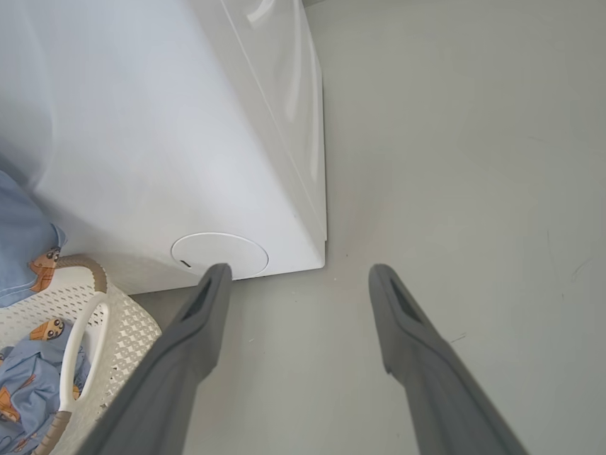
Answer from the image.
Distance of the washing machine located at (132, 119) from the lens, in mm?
224 mm

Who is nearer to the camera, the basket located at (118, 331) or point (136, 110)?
point (136, 110)

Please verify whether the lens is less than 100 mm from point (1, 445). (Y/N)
N

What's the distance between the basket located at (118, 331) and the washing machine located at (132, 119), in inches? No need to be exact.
9 in

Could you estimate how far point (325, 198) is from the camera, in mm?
456 mm

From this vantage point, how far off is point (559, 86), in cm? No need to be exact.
45 cm

